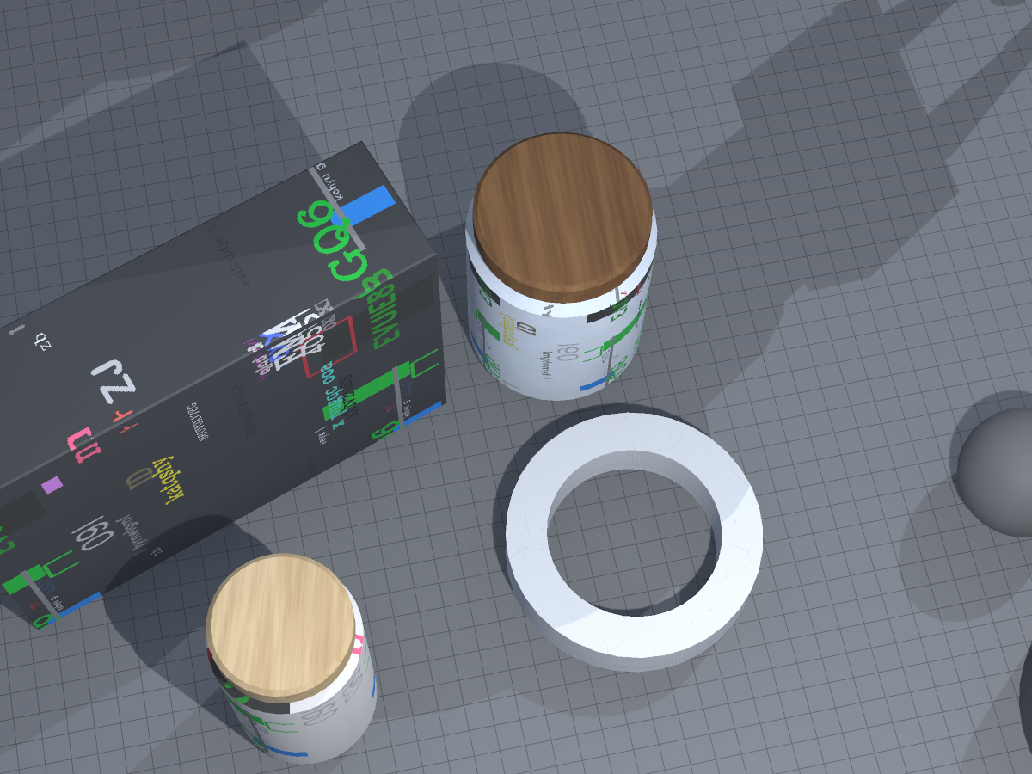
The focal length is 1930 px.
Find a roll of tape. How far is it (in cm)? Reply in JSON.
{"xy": [667, 459], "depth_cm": 85.1}
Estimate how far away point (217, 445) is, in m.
0.779
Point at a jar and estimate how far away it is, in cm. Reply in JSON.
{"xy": [559, 265], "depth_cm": 78.2}
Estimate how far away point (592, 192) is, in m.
0.795
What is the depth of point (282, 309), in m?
0.732
